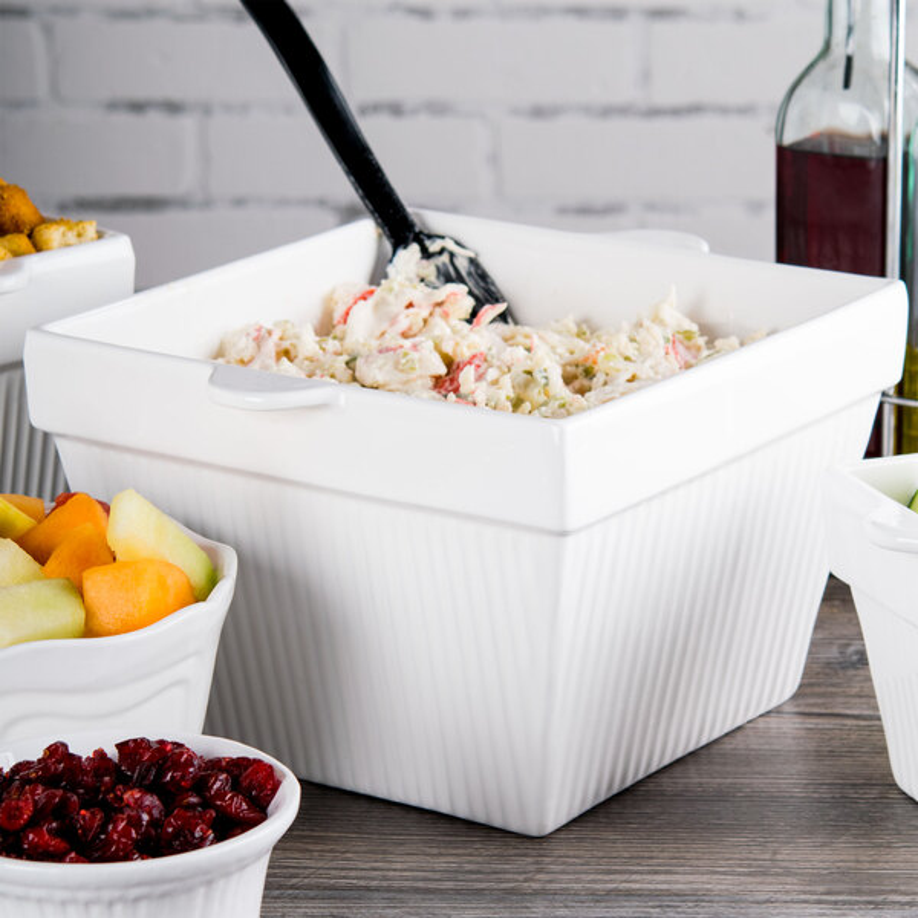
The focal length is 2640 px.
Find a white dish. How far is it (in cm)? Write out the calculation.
Position in the image: (491, 520)
Endpoints: (69, 472), (816, 527)
Size in pixels = √((816 - 69)² + (527 - 472)²) = 749 px
Physical size ≈ 25.0 cm
Depth = focal length × physical size / size in pixels = 2640 × 25.0 / 749 = 88.1 cm
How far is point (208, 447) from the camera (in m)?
0.88
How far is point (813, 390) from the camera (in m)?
0.90
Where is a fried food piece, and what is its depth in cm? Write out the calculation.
Position in the image: (63, 233)
Endpoints: (32, 237), (95, 228)
Size in pixels = √((95 - 32)² + (237 - 228)²) = 64 px
Physical size ≈ 2.5 cm
Depth = focal length × physical size / size in pixels = 2640 × 2.5 / 64 = 103.1 cm
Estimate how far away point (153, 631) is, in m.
0.81
